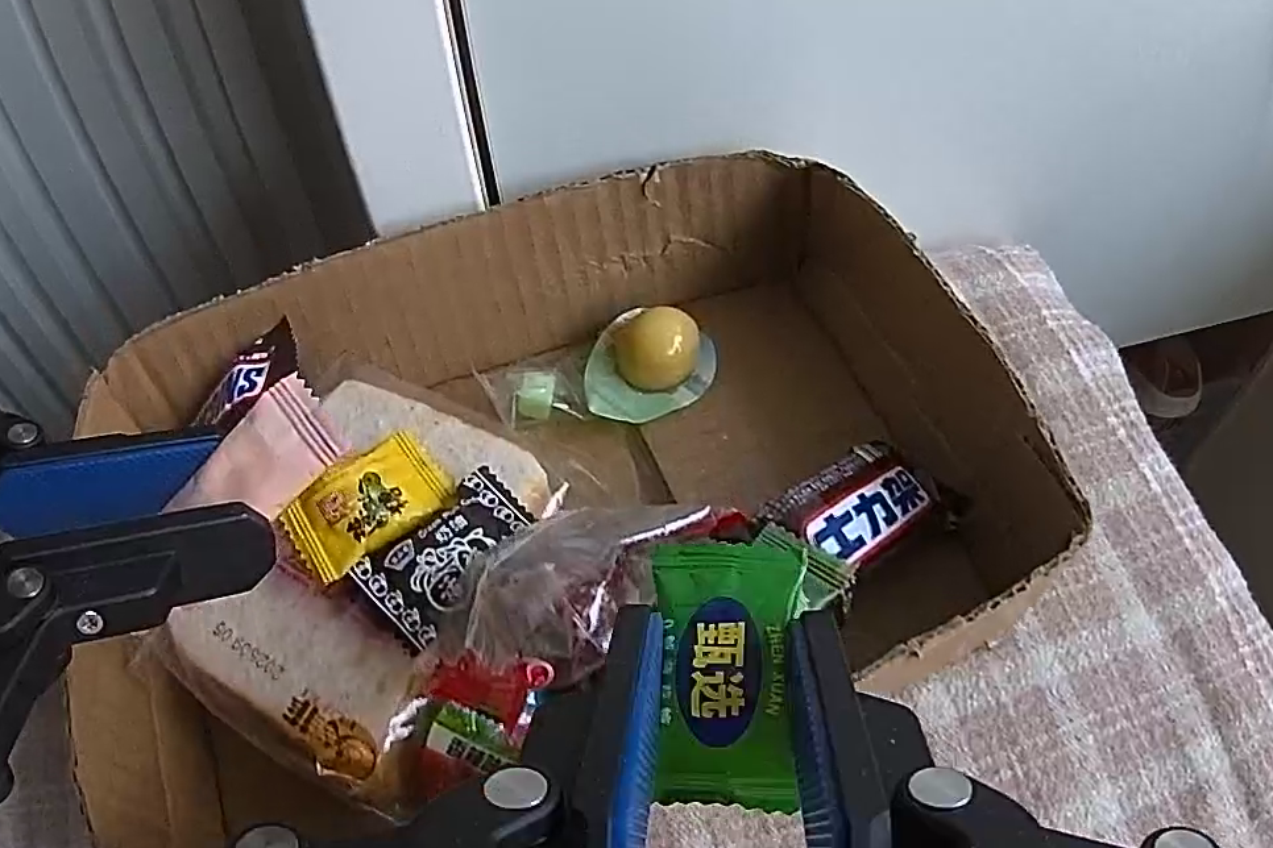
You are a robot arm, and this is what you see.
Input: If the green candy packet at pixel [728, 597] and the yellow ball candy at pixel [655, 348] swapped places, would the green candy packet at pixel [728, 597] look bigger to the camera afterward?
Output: no
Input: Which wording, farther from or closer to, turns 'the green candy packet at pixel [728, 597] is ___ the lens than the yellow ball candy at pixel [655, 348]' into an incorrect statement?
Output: farther from
